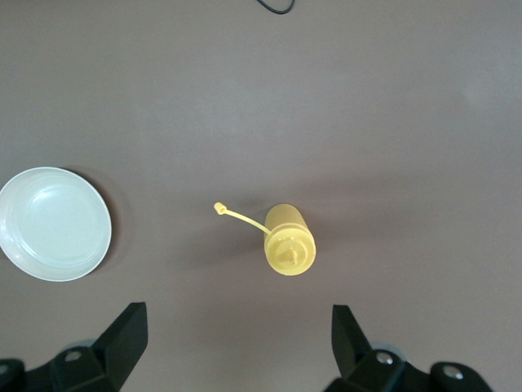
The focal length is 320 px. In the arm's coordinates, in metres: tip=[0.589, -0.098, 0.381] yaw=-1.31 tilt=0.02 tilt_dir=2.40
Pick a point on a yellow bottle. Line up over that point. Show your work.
Yellow bottle: at (289, 238)
Going straight down, the gripper lands at: (258, 203)
Error right in the image ≈ 0.041 m
Error up in the image ≈ -0.018 m
Image right, in the arm's axes = (cos(yaw), sin(yaw)) = (cos(-1.31), sin(-1.31)) = (0.258, -0.966)
Image up, in the arm's axes = (-sin(yaw), cos(yaw)) = (0.966, 0.258)
Move = error right × image right + error up × image up = 0.041 × (0.258, -0.966) + (-0.018) × (0.966, 0.258) = (-0.007, -0.044) m
Target = tip + move = (0.589, -0.098) + (-0.007, -0.044) = (0.582, -0.142) m
Distance to move = √((-0.007)² + (-0.044)²) = 0.045 m
Lined up to begin with (within 0.02 m)? 0.045 ≥ 0.02, so no
